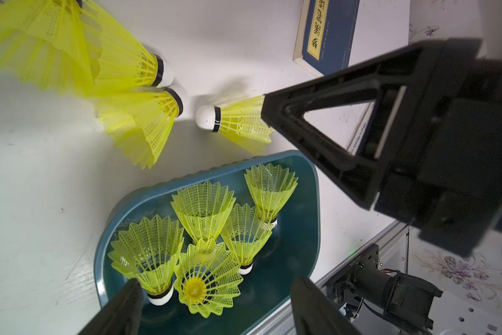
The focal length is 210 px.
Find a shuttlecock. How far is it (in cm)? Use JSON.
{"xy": [207, 281], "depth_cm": 21.7}
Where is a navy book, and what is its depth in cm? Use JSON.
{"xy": [330, 5], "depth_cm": 32.6}
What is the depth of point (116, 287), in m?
0.17
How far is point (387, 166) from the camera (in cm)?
9.4
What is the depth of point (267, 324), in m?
0.34
